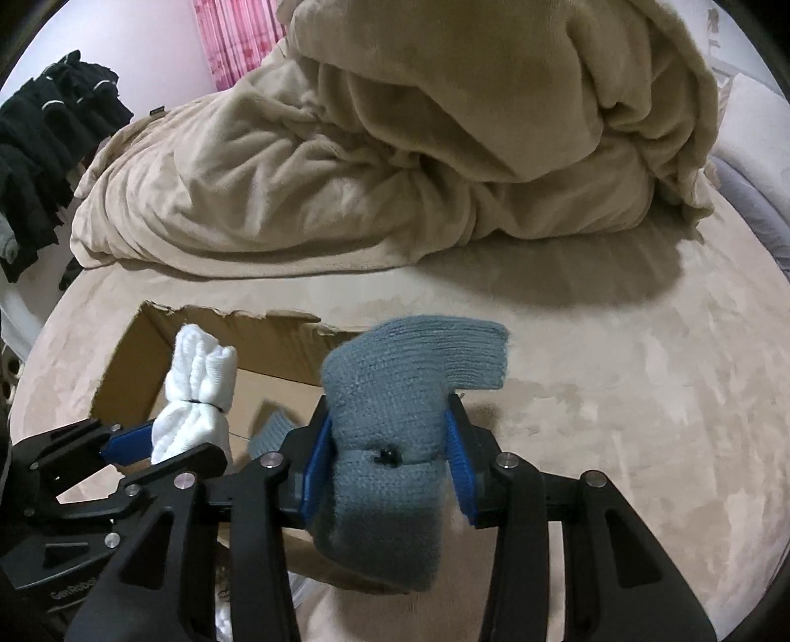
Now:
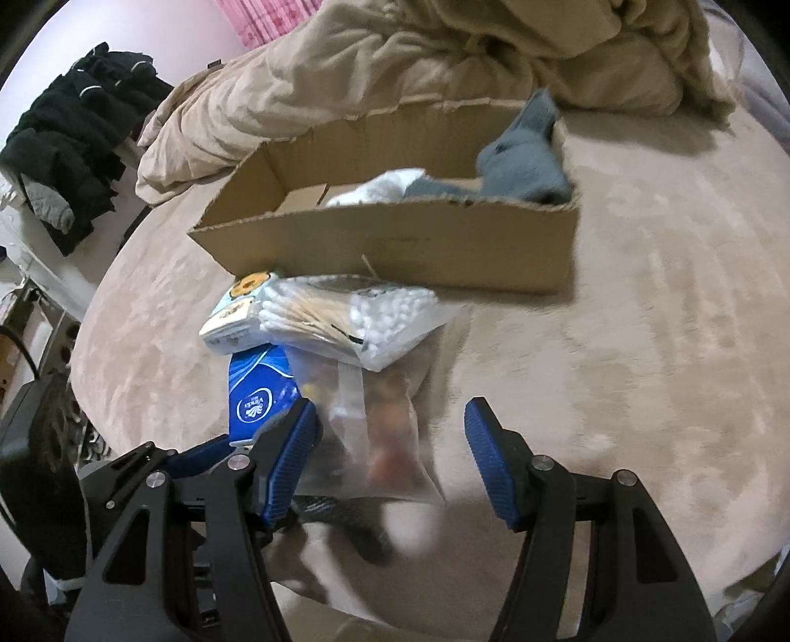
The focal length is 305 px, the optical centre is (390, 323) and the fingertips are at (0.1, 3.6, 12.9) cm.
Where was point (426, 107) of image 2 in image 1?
[298, 323]
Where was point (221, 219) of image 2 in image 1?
[110, 407]
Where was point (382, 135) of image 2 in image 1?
[257, 338]
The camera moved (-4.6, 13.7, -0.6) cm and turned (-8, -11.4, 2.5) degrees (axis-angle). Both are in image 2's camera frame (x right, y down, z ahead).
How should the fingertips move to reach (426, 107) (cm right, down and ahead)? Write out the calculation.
Same point in image 1: (298, 323)
Lens distortion: too large to triangulate
Depth by eye: about 18.1 cm
Right of the camera: about 2.7 cm
Down from the camera: about -15.8 cm
Offset = (right, down, depth) - fingertips = (2.7, -15.8, 18.1) - (0.1, 3.6, 12.9) = (2.6, -19.4, 5.2) cm
Between the fingers? no
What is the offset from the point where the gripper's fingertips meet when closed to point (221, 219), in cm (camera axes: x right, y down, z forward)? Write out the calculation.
Same point in image 1: (110, 407)
Lens distortion: too large to triangulate
Depth by eye: about 21.6 cm
Right of the camera: about -14.1 cm
Down from the camera: about -8.8 cm
Offset = (right, down, depth) - fingertips = (-14.1, -8.8, 21.6) - (0.1, 3.6, 12.9) = (-14.2, -12.4, 8.7) cm
Between the fingers? no
